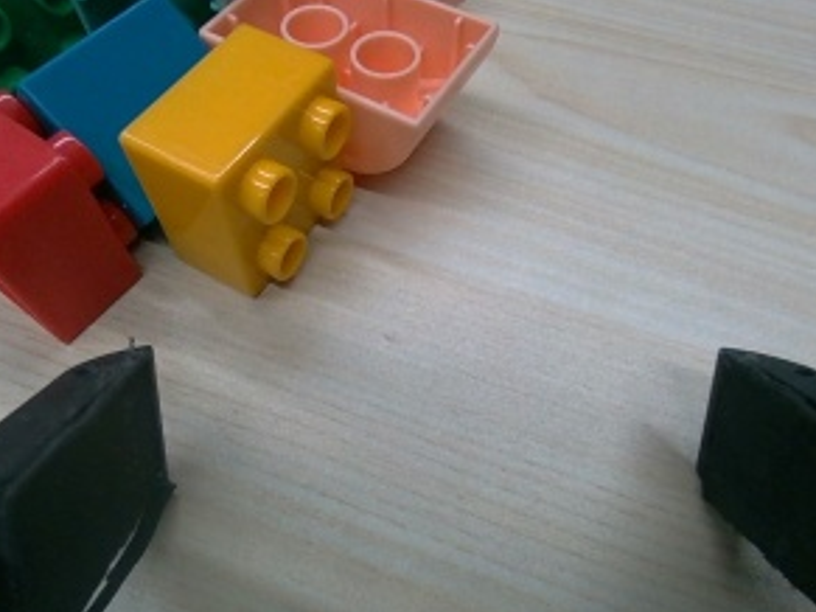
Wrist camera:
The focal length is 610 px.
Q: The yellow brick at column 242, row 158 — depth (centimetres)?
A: 9 cm
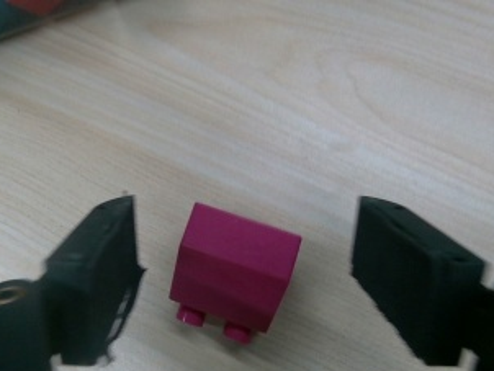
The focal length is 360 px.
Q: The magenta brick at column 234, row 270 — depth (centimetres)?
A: 10 cm
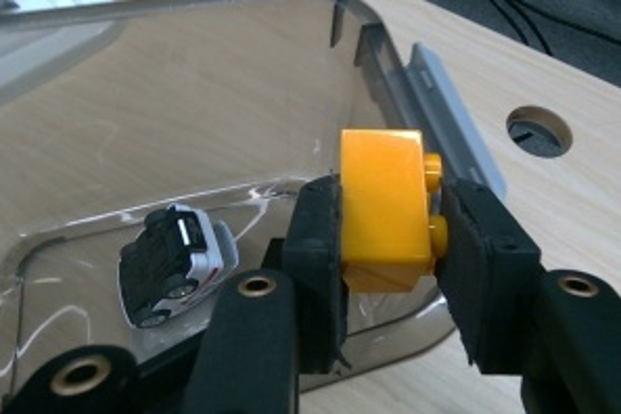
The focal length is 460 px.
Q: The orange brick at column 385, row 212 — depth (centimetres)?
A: 10 cm
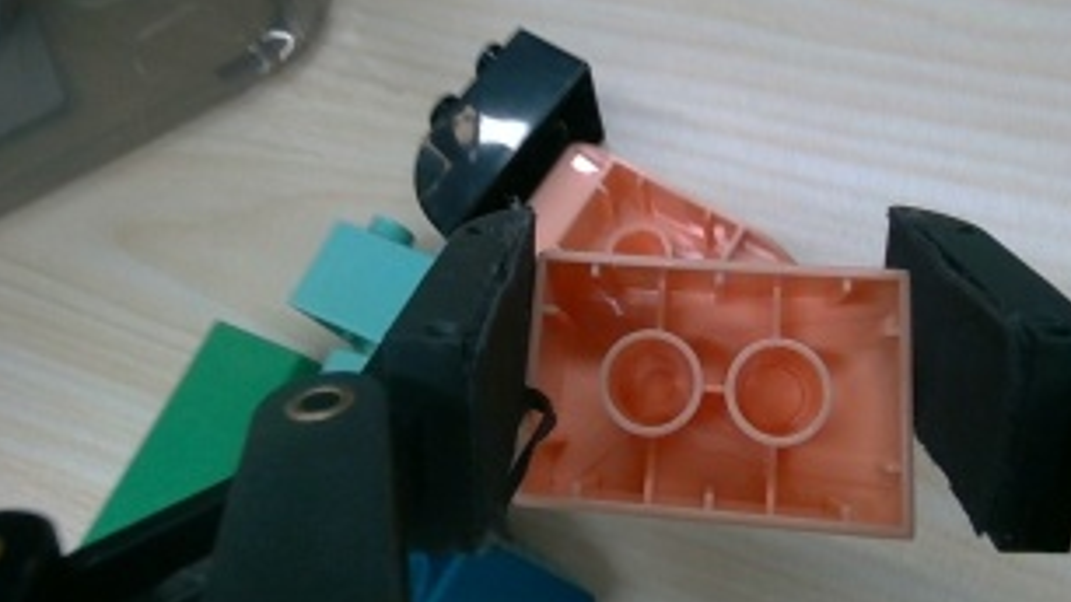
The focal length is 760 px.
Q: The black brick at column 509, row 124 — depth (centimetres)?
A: 16 cm
